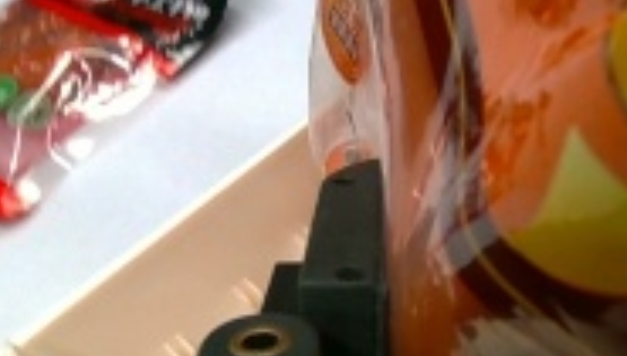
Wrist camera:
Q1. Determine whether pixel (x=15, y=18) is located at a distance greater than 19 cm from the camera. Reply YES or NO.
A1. YES

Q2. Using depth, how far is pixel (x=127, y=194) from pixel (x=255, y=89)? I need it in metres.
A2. 0.069 m

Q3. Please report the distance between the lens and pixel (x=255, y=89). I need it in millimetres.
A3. 316 mm

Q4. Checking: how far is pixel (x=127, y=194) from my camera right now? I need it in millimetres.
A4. 289 mm

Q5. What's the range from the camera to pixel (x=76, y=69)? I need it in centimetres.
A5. 32.2 cm

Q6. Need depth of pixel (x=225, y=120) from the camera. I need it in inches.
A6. 12.1 in

